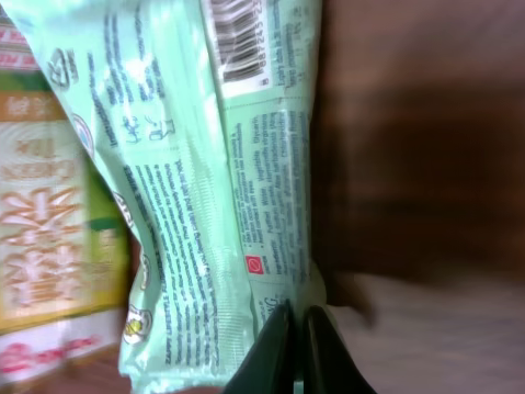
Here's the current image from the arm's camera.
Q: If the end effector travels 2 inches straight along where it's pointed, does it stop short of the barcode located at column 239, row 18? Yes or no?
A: no
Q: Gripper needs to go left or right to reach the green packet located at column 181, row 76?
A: Should be left.
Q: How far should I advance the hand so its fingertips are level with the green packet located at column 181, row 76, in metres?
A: Something like 0.028 metres.
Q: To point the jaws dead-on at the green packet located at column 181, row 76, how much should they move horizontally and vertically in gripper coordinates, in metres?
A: Move 0.032 metres to the left and 0.061 metres up.
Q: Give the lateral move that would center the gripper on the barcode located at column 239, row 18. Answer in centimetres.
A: It's 1.4 centimetres to the left.
